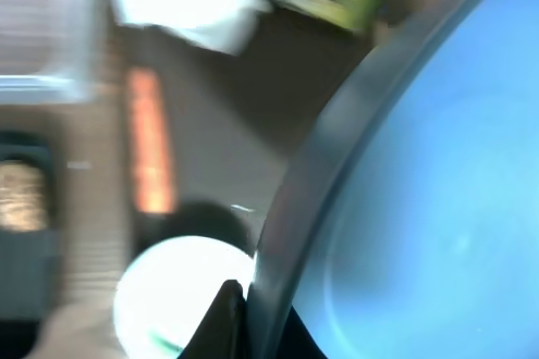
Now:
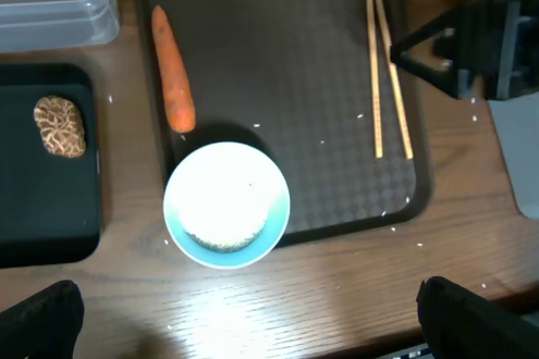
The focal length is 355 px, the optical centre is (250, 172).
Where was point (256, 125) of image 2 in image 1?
[237, 206]
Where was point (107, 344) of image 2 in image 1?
out of view
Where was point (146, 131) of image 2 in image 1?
[112, 204]
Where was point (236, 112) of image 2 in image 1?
[216, 190]
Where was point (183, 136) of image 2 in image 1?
[153, 214]
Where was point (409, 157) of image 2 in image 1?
hidden
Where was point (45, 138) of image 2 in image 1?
out of view
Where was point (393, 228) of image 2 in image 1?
hidden
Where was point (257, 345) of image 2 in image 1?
out of view
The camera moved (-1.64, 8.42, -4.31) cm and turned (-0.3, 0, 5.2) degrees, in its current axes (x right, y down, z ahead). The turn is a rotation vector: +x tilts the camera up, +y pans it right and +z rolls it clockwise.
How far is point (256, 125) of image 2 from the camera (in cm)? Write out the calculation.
In image 1: (237, 206)
Lens distortion: small
Without the rotation = (237, 206) rotated by (0.3, 0, -5.2) degrees = (240, 205)
Parallax in y = 205 - 125 = 80 px
Pixels from centre = 205 - 172 = 33 px
Depth = (focal length · move down - pixels from centre · move ahead) / parallax = (355 · 8.42 - 33 · (-4.31)) / 80 = (2989.1 - (-142.23)) / 80 = 3131.33 / 80 = 39.1 cm
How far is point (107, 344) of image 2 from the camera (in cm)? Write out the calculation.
In image 1: out of view, so can't triangulate
Depth ≈ 36.1 cm
